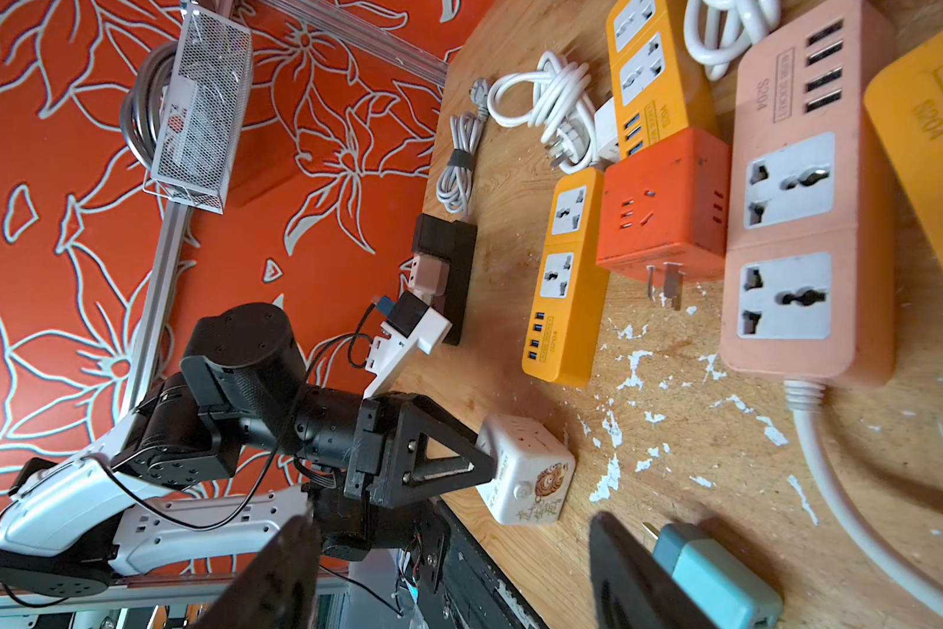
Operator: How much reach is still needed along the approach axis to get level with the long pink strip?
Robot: 4.2 inches
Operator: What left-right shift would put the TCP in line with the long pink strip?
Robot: Right by 5.8 inches
